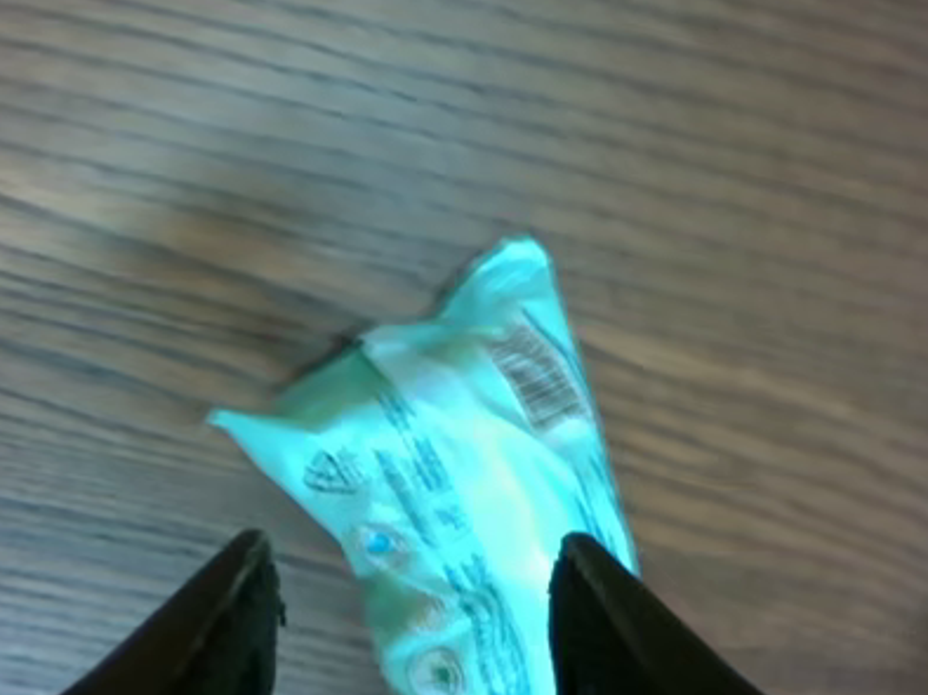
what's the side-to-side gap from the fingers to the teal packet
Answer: right: 0.004 meters
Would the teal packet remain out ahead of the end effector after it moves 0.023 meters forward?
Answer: yes
